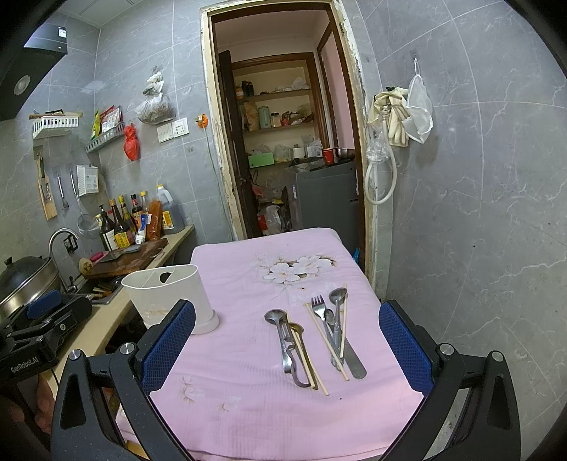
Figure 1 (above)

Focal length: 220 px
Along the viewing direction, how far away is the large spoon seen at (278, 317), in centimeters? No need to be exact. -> 39
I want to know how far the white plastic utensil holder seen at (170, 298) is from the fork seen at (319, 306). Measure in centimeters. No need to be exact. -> 28
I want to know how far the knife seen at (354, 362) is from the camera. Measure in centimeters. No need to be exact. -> 28
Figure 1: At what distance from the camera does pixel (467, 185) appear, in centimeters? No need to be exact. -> 49
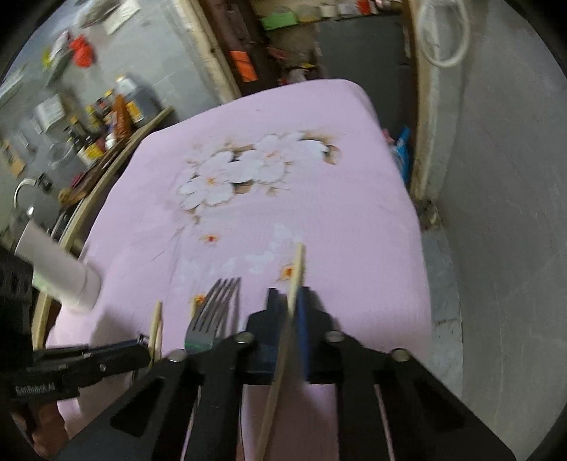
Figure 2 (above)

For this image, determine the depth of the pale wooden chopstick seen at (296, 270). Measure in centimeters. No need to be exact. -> 13
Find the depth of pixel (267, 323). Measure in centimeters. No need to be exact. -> 9
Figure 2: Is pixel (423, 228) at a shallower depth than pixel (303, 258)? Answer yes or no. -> No
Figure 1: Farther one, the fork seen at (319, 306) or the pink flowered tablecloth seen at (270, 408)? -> fork
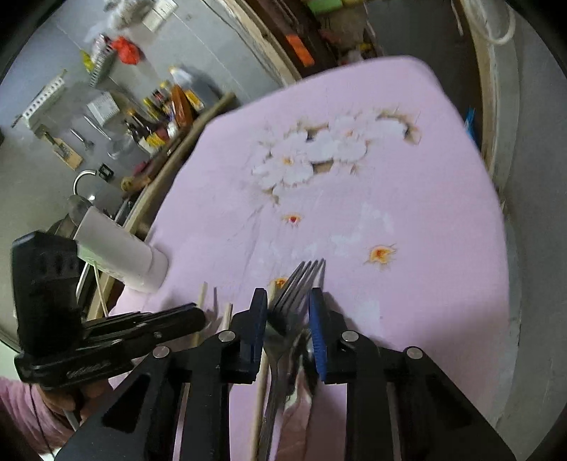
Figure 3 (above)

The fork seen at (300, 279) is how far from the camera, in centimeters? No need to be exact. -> 13
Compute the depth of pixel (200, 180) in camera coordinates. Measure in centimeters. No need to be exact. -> 32
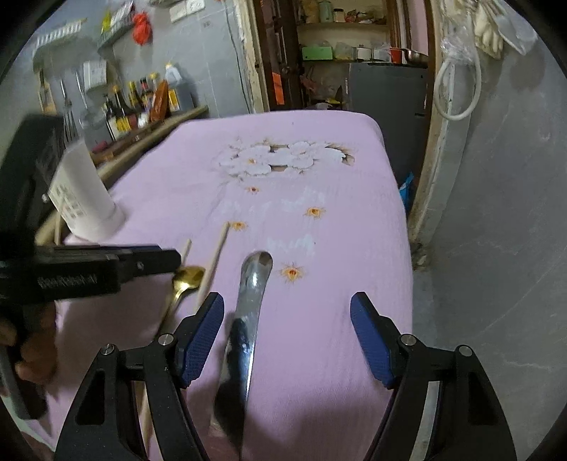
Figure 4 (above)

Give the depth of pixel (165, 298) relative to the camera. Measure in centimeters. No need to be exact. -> 14
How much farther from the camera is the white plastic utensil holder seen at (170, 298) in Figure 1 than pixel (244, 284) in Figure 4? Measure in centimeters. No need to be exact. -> 20
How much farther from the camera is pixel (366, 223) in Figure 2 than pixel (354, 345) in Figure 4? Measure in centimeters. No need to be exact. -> 3
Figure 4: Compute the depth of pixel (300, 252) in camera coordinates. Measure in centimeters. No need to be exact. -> 16
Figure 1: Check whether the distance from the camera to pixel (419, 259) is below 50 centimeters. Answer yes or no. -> No
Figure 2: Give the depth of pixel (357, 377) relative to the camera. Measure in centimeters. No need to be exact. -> 6
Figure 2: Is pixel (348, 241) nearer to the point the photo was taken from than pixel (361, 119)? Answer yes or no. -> Yes
